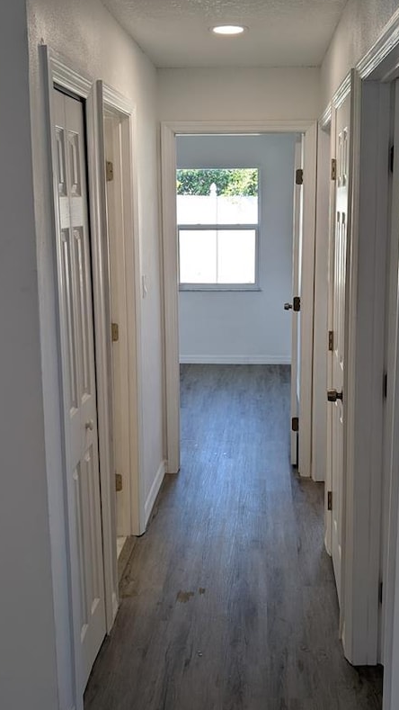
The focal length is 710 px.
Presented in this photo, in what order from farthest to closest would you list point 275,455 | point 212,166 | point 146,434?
point 212,166 → point 275,455 → point 146,434

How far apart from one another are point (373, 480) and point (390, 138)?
1.19m

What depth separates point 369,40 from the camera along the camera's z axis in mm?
2072

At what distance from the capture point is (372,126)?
228 cm

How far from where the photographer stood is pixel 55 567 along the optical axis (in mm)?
2207

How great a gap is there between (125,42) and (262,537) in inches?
98.3

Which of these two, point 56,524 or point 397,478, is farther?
point 56,524

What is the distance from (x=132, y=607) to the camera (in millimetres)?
3127

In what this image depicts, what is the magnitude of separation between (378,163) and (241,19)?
1.05 metres

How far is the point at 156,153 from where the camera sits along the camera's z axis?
13.5 ft

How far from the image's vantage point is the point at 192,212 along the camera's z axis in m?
7.14

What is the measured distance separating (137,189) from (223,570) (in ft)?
6.22

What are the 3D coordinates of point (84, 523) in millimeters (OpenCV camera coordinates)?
(-413, 602, 2597)

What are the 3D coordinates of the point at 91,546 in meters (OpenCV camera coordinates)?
(-0.40, 0.71, 2.70)

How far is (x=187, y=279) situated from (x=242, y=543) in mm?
4060

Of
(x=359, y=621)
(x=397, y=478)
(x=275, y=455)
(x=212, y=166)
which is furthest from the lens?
(x=212, y=166)

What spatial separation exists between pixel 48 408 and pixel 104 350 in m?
0.66

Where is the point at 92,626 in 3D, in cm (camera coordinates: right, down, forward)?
(-40, 100, 270)

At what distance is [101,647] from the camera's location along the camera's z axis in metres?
2.85

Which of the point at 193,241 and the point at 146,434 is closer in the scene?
the point at 146,434

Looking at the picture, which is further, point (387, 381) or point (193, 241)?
point (193, 241)

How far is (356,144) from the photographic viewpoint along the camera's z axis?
92.1 inches

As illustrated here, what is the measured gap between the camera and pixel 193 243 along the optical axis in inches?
284
